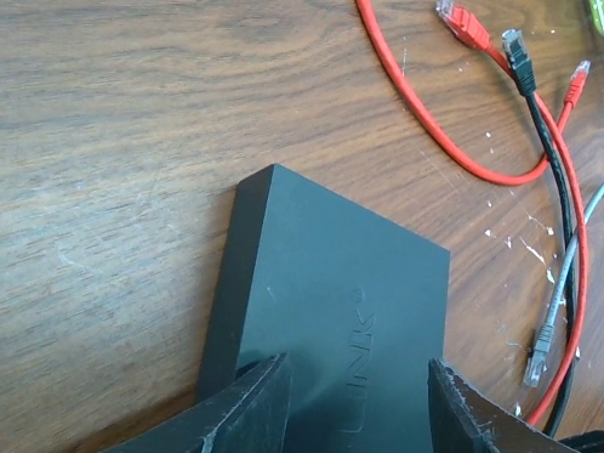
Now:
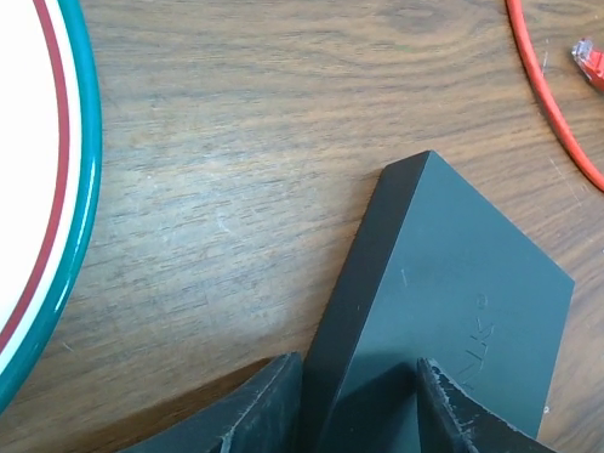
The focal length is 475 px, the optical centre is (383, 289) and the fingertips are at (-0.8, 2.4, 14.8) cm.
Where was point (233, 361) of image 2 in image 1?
[96, 394]
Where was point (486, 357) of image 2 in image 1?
[373, 346]
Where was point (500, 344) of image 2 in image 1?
[384, 331]
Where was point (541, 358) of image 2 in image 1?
[428, 334]
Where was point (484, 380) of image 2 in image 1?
[375, 369]
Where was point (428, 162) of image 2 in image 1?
[275, 175]
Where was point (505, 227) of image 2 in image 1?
[372, 220]
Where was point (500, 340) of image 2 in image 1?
[384, 327]
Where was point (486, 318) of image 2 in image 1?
[367, 310]
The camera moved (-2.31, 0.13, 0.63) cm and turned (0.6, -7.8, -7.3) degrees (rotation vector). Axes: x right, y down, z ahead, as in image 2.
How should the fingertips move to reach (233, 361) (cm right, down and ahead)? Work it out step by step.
Same point in image 1: (96, 394)
Lens distortion: small
Corrected for the turn = (96, 394) rotated by (-0.6, 7.8, 7.3) degrees = (167, 361)
Parallax in x = 167 - 233 = -66 px
Pixels from centre = 167 - 383 = -216 px
Depth = (focal length × move right - pixels from centre × move ahead) / parallax = (475 × (-2.31) - (-216) × 0.63) / (-66) = (-1097.25 - (-136.08)) / (-66) = -961.17 / (-66) = 14.6 cm
Right of the camera = (x - centre x) × depth / focal length = (233 - 383) × 14.6 / 475 = -4.6 cm
Down from the camera = (y - centre y) × depth / focal length = (361 - 289) × 14.6 / 475 = 2.2 cm
Offset = (right, down, depth) - fingertips = (-4.6, 2.2, 14.6) - (-0.8, 2.4, 14.8) = (-3.8, -0.2, -0.2) cm
Between the fingers? maybe
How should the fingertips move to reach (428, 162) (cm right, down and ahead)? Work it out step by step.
Same point in image 1: (275, 175)
Lens distortion: small
Corrected for the turn = (275, 175) rotated by (-0.6, 7.8, 7.3) degrees = (356, 174)
Parallax in x = 356 - 428 = -72 px
Pixels from centre = 356 - 383 = -27 px
Depth = (focal length × move right - pixels from centre × move ahead) / parallax = (475 × (-2.31) - (-27) × 0.63) / (-72) = (-1097.25 - (-17.01)) / (-72) = -1080.24 / (-72) = 15.0 cm
Right of the camera = (x - centre x) × depth / focal length = (428 - 383) × 15.0 / 475 = 1.4 cm
Down from the camera = (y - centre y) × depth / focal length = (162 - 289) × 15.0 / 475 = -4.0 cm
Offset = (right, down, depth) - fingertips = (1.4, -4.0, 15.0) - (-0.8, 2.4, 14.8) = (2.2, -6.4, 0.2) cm
Between the fingers? no
